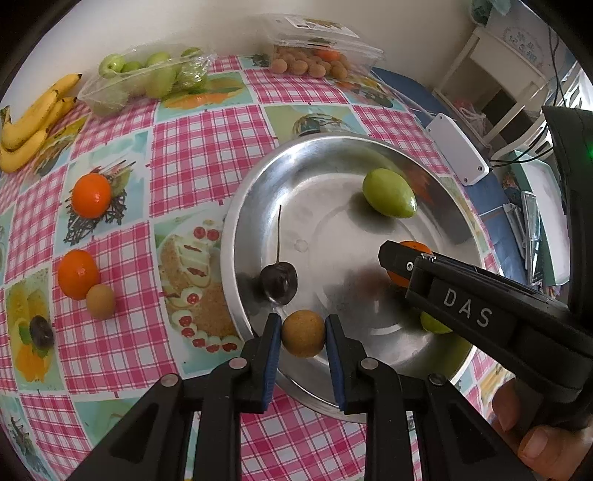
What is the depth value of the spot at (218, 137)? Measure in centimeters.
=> It's 18.7 centimeters away.
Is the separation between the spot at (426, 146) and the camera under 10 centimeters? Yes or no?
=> no
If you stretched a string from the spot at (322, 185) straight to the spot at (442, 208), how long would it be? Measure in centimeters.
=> Around 12.8 centimeters, point to point.
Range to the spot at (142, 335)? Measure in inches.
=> 4.9 inches, roughly.
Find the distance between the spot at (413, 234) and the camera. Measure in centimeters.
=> Depth: 19.9 centimeters.
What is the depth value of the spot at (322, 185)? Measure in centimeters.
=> Somewhere near 19.0 centimeters.
